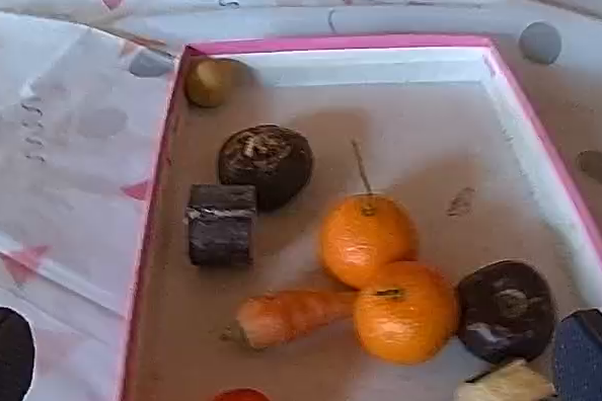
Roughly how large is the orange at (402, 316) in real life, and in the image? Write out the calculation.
Real span ~ 3.8 cm
Opposite edges: (371, 354), (438, 274)
Apparent span = sqrt((438 - 371)**2 + (354 - 274)**2) = 104 px
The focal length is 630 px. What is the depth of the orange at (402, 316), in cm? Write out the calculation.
Distance = focal length * real span / apparent span = 630 * 3.8 / 104 = 23.0 cm
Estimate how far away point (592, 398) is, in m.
0.090
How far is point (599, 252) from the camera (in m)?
0.236
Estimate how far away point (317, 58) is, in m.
0.374
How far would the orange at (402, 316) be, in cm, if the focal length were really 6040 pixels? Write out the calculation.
Distance = focal length * real span / apparent span = 6040 * 3.8 / 104 = 220.7 cm
